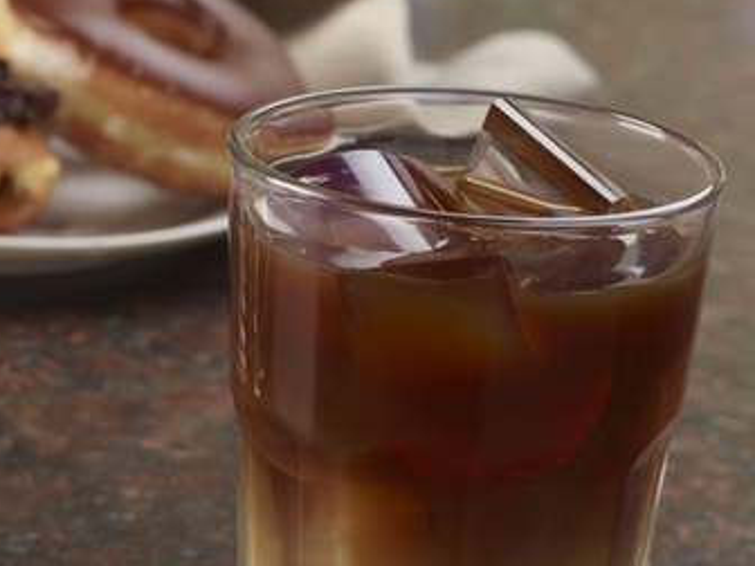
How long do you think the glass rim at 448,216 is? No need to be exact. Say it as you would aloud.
Nine centimetres.
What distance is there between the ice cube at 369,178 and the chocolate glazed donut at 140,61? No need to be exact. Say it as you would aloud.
Twenty-nine centimetres.
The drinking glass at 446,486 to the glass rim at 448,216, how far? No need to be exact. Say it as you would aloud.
Five centimetres.
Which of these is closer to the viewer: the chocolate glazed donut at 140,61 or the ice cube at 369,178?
The ice cube.
